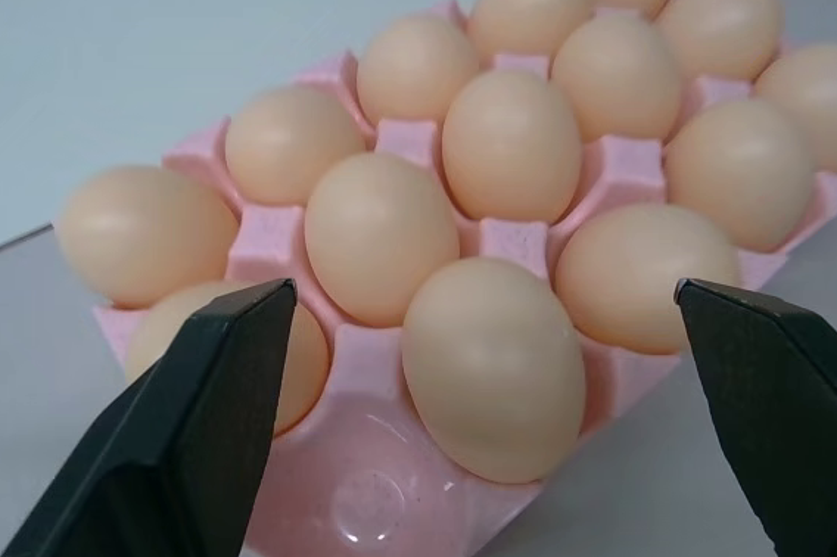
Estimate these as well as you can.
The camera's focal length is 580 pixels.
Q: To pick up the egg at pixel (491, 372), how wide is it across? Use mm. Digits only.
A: 38
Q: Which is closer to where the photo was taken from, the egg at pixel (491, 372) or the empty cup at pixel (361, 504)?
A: egg
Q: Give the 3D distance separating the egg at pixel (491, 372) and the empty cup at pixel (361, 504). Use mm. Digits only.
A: 52
